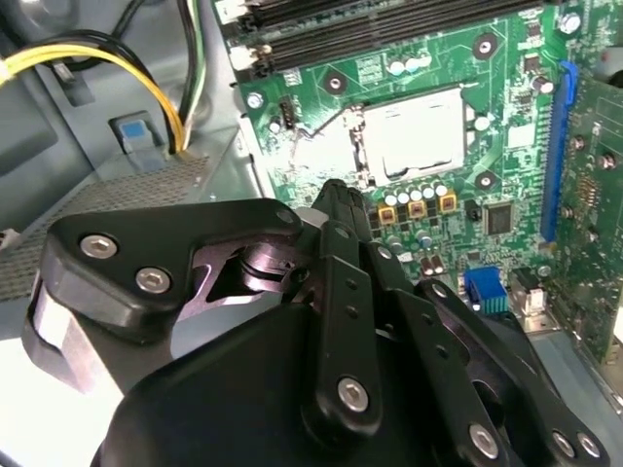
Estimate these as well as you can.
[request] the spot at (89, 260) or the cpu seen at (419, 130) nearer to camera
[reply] spot at (89, 260)
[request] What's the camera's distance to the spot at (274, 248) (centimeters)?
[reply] 11.0
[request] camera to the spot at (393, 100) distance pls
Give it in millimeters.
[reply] 200
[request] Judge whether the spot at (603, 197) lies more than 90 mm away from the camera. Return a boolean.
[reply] true
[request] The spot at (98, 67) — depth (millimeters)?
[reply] 208
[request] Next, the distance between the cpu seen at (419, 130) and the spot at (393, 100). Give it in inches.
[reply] 0.8
